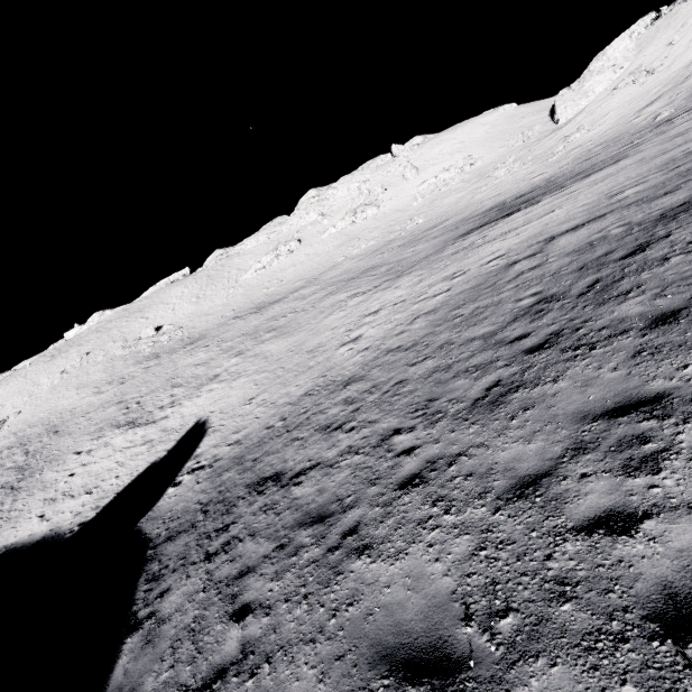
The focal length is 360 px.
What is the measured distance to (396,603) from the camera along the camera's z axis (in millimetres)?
4578

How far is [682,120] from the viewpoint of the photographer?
2803cm

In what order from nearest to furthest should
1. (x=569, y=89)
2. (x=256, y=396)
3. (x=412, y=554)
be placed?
(x=412, y=554) < (x=256, y=396) < (x=569, y=89)

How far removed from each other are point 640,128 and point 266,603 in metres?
46.9

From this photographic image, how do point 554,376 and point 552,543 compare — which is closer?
point 552,543

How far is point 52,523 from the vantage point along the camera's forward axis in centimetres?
2035

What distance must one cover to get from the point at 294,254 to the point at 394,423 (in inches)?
2337

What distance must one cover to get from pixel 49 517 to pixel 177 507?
12859 mm

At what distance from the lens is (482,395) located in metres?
7.75

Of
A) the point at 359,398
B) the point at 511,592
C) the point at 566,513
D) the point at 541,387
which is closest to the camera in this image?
the point at 511,592

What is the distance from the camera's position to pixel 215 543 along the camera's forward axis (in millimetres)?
9673

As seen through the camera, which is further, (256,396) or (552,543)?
(256,396)

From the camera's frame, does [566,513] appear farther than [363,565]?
No

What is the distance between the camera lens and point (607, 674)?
9.29 feet

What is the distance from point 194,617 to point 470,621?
5996 mm

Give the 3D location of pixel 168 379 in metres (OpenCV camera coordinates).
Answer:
(-17.63, 3.30, 35.64)

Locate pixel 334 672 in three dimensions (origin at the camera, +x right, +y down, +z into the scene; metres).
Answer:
(-0.13, 3.81, 4.24)

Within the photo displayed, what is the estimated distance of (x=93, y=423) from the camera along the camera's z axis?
32913mm

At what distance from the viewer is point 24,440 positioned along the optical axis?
3796 centimetres

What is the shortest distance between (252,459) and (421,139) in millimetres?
77516

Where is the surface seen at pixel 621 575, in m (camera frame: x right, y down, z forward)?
(2.56, 2.13, 3.37)

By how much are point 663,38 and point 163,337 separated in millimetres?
75810

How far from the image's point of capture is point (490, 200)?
1638 inches
